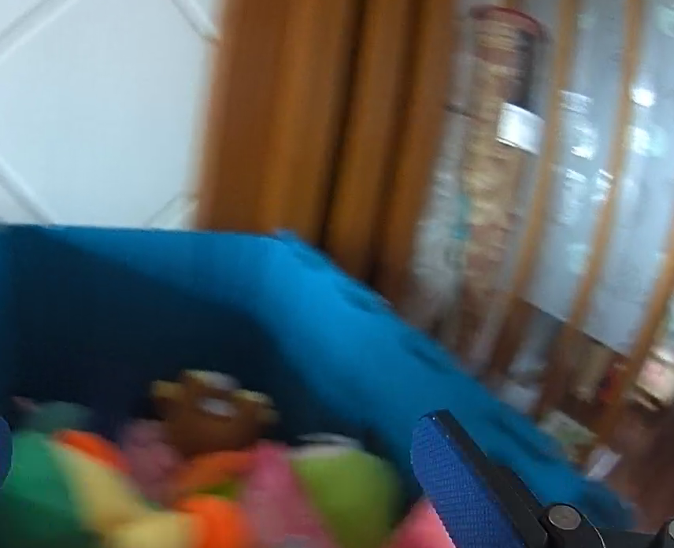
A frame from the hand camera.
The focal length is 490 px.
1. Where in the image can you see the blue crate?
(79,301)
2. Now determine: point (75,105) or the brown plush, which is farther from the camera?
point (75,105)
